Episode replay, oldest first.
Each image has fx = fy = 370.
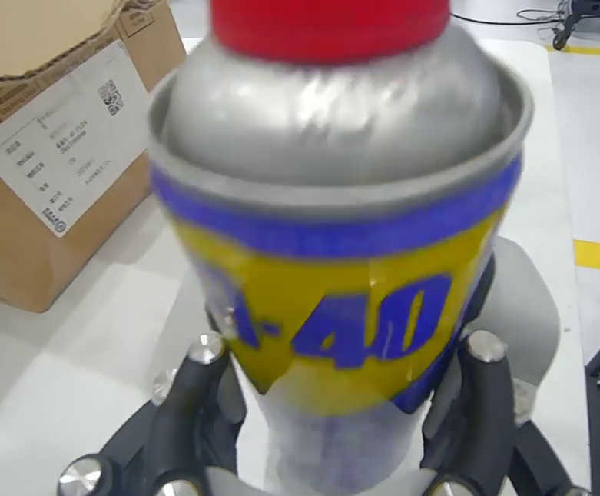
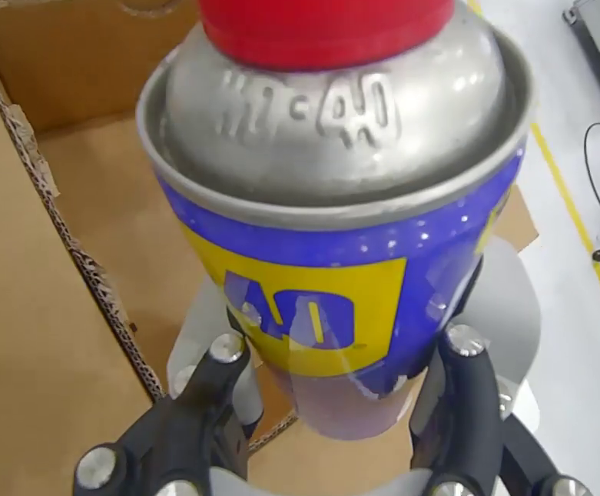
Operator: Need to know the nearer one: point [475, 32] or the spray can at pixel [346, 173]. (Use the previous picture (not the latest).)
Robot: The spray can at pixel [346, 173].
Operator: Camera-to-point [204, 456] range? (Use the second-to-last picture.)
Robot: Around 7.2 cm.
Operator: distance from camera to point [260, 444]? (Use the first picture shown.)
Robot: Around 17.3 cm.
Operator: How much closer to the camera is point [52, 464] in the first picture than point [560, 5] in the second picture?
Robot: 242.5 cm.
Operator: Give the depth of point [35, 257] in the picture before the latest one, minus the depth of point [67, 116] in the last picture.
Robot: -10.0 cm.
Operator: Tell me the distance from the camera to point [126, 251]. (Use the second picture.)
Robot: Around 34.8 cm.
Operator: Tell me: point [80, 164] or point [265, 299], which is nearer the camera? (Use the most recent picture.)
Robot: Point [265, 299].
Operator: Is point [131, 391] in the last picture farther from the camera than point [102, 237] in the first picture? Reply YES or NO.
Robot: NO.
